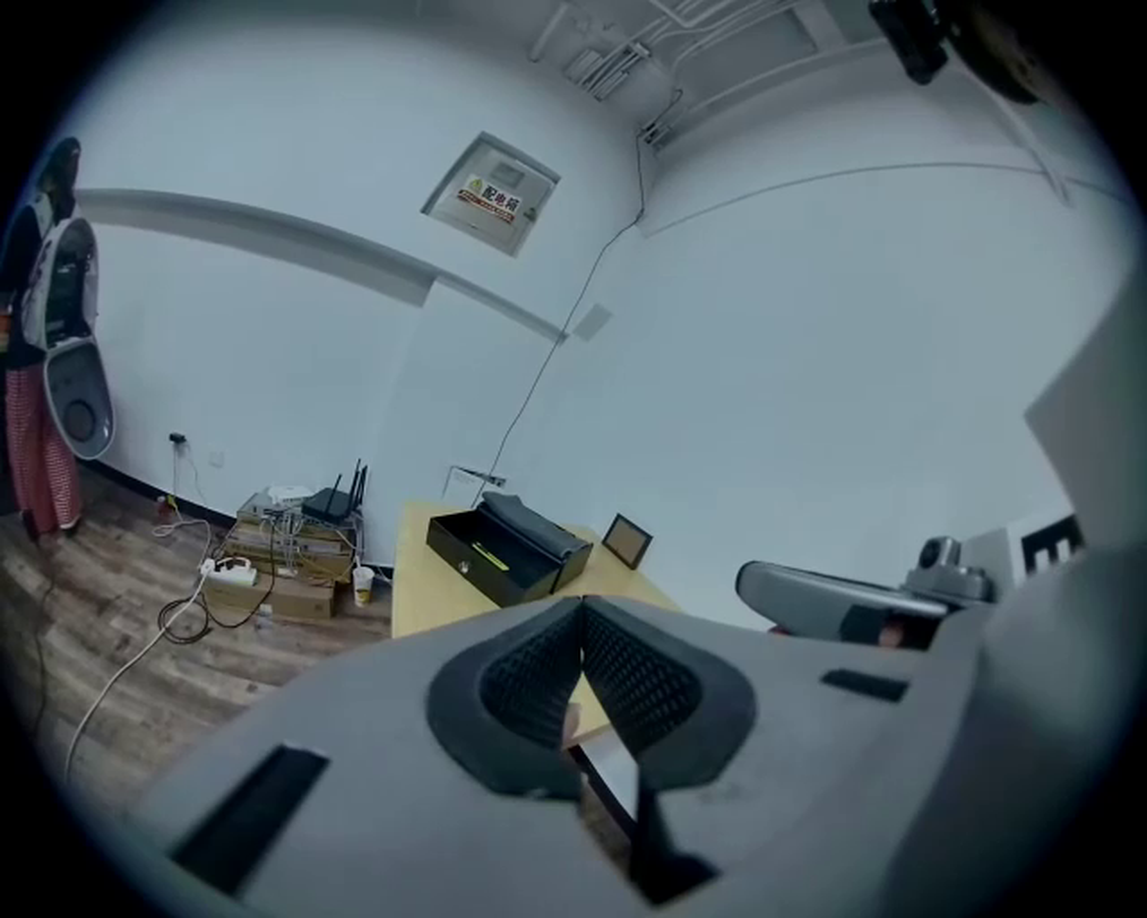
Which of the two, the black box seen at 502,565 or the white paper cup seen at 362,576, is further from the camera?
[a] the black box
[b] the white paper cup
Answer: [b] the white paper cup
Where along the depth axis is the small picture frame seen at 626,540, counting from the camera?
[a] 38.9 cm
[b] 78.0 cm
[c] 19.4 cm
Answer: [b] 78.0 cm
